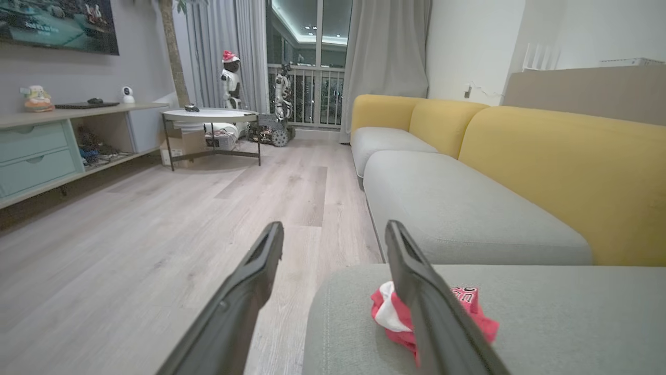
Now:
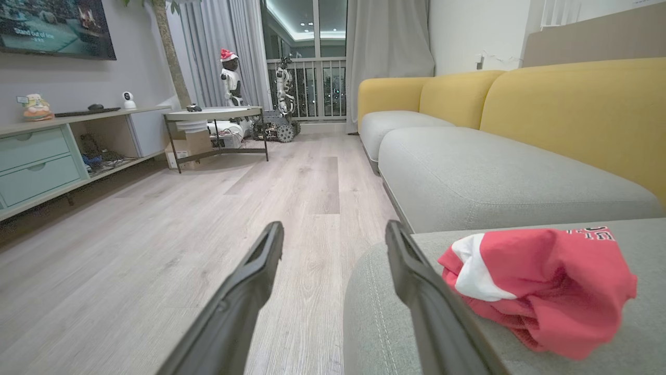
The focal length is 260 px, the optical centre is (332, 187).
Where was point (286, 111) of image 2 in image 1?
[282, 117]
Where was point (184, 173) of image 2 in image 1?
[177, 171]
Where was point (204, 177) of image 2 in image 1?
[196, 177]
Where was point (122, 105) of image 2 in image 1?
[121, 100]
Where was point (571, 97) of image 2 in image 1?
[534, 144]
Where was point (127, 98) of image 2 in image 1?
[126, 93]
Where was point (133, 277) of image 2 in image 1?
[123, 274]
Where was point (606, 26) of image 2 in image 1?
[576, 79]
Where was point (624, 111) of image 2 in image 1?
[574, 165]
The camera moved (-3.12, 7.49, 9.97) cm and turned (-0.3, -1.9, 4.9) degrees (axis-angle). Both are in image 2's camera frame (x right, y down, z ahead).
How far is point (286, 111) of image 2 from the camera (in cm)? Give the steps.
Match in image 1: (282, 117)
Lens distortion: small
Corrected for the turn = (282, 117) rotated by (0.3, 1.9, -4.9) degrees = (285, 120)
Parallax in y = 120 − 111 = 9 px, too small to triangulate
Estimated depth ≈ 308.6 cm
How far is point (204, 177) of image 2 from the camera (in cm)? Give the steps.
Match in image 1: (196, 177)
Lens distortion: small
Corrected for the turn = (196, 177) rotated by (0.3, 1.9, -4.9) degrees = (206, 187)
Parallax in y = 187 − 177 = 10 px
Pixels from centre = 187 − 187 = 0 px
Depth = (focal length × move down − pixels from centre × move ahead) / parallax = (260 × 7.49 − 0 × 9.97) / 10 = (1947.4 − 0) / 10 = 1947.4 / 10 = 194.7 cm
